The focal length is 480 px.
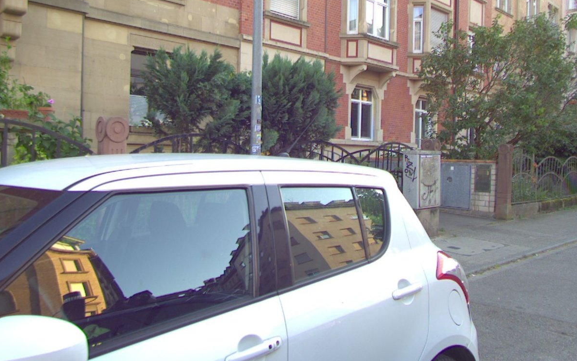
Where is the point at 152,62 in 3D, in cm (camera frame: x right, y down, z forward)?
(-167, -140, 573)

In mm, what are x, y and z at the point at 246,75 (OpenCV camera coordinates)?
(-583, -1374, 6442)

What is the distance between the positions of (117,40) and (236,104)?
6389mm

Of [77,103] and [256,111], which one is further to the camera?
[77,103]

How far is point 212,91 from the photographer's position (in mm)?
5821

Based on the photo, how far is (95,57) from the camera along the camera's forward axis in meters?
10.6

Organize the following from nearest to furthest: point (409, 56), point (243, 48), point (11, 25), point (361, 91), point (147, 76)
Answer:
1. point (147, 76)
2. point (11, 25)
3. point (243, 48)
4. point (361, 91)
5. point (409, 56)

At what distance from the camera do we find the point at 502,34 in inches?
478

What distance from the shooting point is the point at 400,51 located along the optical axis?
19.2m

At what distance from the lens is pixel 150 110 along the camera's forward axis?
617 centimetres

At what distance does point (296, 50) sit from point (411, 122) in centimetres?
718

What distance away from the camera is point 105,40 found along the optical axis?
421 inches

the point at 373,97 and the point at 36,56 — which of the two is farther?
the point at 373,97

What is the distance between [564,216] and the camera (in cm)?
1250

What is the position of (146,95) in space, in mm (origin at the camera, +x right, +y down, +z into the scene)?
(-1753, -1008, 5755)

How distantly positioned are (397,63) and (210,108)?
1464 centimetres

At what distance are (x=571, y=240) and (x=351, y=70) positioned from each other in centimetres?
962

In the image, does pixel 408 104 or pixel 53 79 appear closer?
pixel 53 79

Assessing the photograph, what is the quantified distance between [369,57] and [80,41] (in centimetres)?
990

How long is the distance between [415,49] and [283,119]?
48.7 ft

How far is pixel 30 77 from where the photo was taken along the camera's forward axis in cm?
926

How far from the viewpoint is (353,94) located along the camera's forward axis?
20.7 m

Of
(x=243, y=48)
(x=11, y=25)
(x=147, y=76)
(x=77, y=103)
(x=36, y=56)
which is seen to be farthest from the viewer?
(x=243, y=48)
